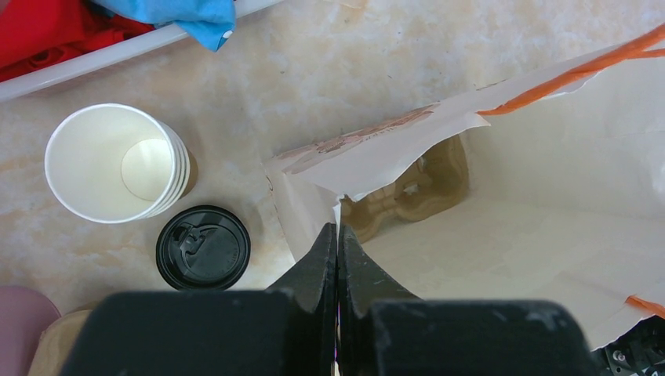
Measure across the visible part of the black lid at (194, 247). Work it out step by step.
True span ≈ 9.2 cm
Endpoints: (157, 247), (249, 247)
Apparent span = 249 − 157 = 92 px
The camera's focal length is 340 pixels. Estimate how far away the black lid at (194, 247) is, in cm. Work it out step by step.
Depth = focal length × true span ÷ apparent span = 340 × 9.2 ÷ 92 = 34.0 cm
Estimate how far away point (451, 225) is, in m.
0.350
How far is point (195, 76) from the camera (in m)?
0.378
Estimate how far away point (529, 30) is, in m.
0.444
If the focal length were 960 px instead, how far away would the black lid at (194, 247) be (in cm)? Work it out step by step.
Depth = focal length × true span ÷ apparent span = 960 × 9.2 ÷ 92 = 96.0 cm
